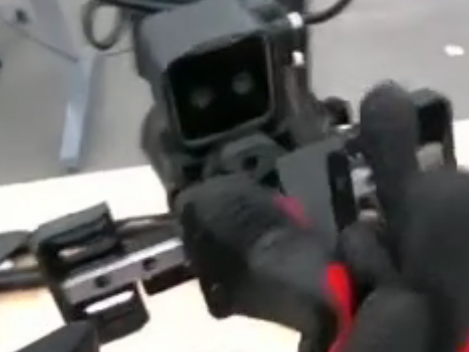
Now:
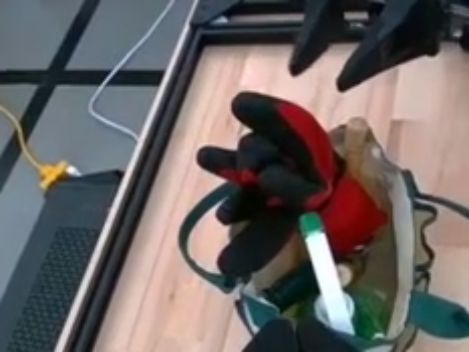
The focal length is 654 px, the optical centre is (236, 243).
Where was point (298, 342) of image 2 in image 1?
on the gripper
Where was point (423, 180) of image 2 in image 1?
out of view
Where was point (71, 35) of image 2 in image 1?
out of view
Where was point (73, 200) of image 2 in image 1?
out of view
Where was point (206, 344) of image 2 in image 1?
out of view
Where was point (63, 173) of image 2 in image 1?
out of view
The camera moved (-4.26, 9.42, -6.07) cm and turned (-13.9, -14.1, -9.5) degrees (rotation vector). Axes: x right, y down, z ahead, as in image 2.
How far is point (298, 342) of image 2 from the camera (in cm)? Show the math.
In image 1: it moves with the camera, so can't triangulate
Depth ≈ 9.5 cm
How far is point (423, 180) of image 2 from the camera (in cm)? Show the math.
In image 1: out of view, so can't triangulate
Depth ≈ 64.6 cm
